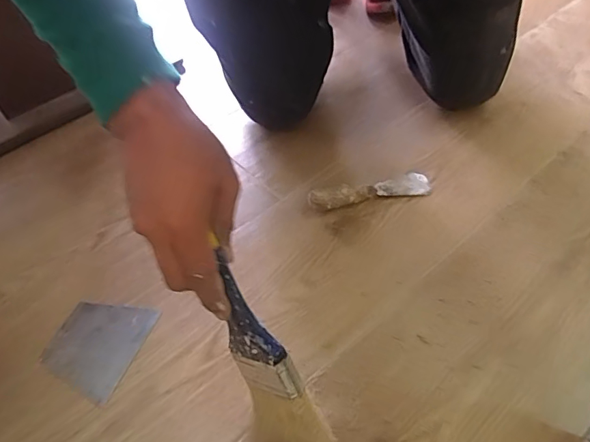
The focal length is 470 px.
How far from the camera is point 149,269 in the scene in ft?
1.810

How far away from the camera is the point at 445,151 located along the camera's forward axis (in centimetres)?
64.0

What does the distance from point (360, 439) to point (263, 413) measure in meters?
0.090

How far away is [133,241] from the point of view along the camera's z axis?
0.581 meters

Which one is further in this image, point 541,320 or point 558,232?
point 558,232

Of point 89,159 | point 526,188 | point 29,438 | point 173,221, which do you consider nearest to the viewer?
point 173,221

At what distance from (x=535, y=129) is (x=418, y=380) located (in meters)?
0.430

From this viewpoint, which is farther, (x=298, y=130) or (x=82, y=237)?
(x=298, y=130)

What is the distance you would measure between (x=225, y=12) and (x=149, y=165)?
335 mm

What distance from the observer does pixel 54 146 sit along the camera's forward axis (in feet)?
2.333

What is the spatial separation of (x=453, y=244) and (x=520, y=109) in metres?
0.297

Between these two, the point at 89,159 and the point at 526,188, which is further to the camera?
the point at 89,159

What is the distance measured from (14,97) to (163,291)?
0.418 meters

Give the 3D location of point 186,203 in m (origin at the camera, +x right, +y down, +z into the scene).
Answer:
(-0.072, -0.012, 0.310)

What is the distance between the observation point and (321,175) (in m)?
0.627

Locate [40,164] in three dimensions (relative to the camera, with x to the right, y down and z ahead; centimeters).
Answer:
(-37.5, -8.4, 69.0)

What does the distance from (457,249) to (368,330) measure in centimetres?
15.2

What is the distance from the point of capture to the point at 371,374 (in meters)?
0.446

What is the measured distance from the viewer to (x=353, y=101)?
2.439 ft

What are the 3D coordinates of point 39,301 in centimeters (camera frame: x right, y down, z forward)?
(-29.4, 9.2, 53.9)

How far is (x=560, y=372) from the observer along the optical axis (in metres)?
0.427

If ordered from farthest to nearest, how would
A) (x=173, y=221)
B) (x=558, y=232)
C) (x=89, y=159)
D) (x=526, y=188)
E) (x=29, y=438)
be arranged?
1. (x=89, y=159)
2. (x=526, y=188)
3. (x=558, y=232)
4. (x=29, y=438)
5. (x=173, y=221)

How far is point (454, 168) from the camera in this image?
0.618 meters
